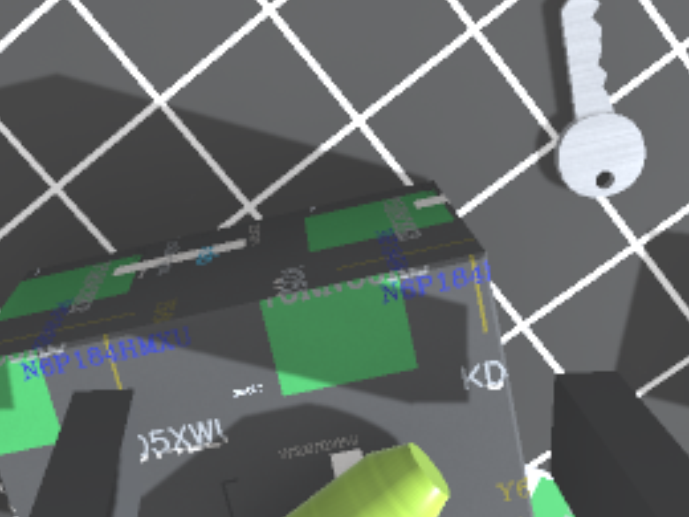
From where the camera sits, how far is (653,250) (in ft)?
0.725

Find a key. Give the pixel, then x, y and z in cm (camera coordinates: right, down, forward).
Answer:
[592, 112], at (5.2, -3.1, 20.7)

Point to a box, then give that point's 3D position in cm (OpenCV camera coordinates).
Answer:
(276,409), at (-1.2, 2.6, 16.8)

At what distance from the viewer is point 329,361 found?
16.6cm

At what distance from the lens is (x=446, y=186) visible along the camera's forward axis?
21.2 cm

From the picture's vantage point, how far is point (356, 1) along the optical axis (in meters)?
0.198

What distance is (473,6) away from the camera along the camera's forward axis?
0.200 meters
